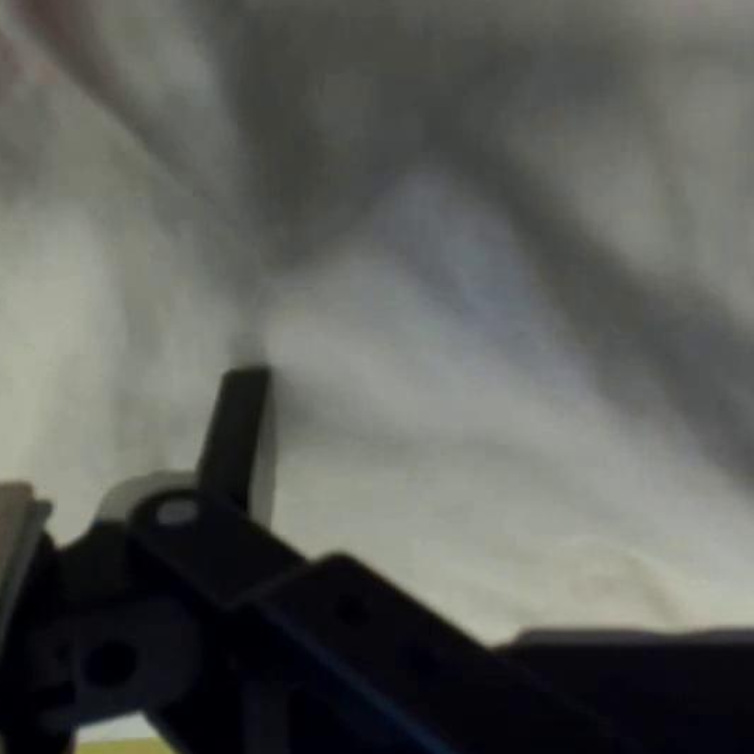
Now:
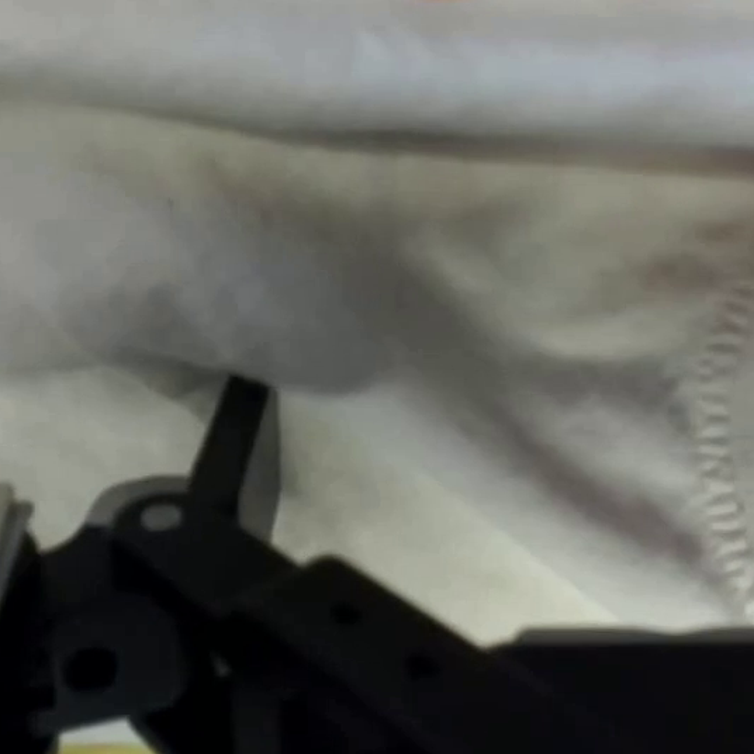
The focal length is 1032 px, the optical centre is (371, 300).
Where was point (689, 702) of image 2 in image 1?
on the gripper
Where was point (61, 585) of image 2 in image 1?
on the gripper
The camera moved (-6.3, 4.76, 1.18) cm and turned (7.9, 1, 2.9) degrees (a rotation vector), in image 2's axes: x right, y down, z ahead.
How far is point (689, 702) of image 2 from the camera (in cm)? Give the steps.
Same point in image 1: it moves with the camera, so can't triangulate
Depth by eye ≈ 8.8 cm
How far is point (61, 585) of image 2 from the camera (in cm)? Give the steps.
Same point in image 1: it moves with the camera, so can't triangulate
Depth by eye ≈ 11.0 cm
